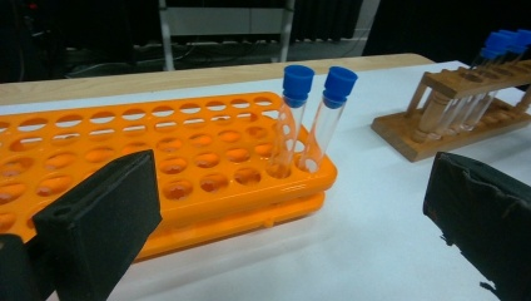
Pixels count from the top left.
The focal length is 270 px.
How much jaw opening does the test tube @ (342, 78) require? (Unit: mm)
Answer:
Approximately 14 millimetres.
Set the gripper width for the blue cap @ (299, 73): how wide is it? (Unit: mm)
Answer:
Approximately 15 millimetres.
